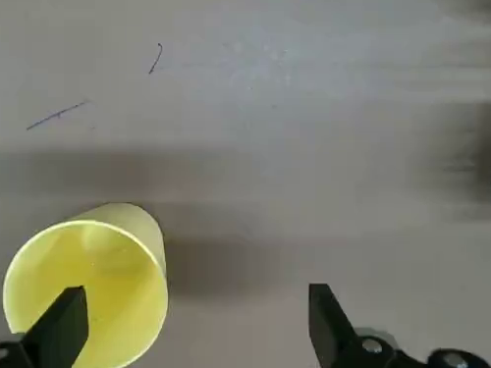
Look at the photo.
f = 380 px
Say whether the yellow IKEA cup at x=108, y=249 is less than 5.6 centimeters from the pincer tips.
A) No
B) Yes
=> A
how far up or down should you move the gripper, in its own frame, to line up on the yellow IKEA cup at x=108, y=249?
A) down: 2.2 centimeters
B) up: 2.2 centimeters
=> A
